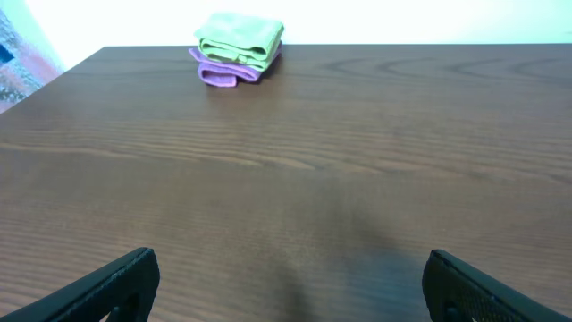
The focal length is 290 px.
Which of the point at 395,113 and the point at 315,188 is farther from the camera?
the point at 395,113

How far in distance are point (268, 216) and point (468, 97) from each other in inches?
13.10

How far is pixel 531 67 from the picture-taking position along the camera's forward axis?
454 millimetres

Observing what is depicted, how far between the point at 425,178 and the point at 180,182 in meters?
0.267

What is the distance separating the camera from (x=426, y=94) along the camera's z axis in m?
0.420

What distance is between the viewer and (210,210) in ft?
0.961

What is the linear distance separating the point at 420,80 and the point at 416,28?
160 millimetres

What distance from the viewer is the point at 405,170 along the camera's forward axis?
31.4cm

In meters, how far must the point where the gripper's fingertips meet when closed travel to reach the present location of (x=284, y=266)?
0.159

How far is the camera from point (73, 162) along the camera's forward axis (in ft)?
1.199

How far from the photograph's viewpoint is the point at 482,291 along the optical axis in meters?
0.067

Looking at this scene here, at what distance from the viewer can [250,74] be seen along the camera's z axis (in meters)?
0.455

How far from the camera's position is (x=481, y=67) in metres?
0.465

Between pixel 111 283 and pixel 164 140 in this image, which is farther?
pixel 164 140

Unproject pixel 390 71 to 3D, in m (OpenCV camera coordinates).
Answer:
(0.168, -0.150, 0.478)

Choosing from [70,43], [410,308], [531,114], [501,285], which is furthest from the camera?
[70,43]

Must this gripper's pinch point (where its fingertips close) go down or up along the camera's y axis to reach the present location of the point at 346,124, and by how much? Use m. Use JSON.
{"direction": "up", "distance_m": 0.082}

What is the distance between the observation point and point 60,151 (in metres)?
0.383

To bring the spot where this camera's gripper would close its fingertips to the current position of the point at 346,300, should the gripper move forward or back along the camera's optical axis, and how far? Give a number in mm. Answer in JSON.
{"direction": "forward", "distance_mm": 125}

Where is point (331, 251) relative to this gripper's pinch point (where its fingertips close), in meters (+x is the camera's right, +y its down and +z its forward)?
(0.038, 0.044, 0.156)

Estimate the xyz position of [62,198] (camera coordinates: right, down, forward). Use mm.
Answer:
(-253, 41, 321)

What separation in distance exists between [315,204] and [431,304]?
200 millimetres

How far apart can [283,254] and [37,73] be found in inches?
35.03

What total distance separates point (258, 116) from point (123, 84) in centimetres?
28.4

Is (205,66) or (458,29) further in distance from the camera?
(458,29)

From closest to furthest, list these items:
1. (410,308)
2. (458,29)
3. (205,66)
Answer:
(410,308) < (205,66) < (458,29)

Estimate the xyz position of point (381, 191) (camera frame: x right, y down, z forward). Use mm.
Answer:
(95, 31, 295)
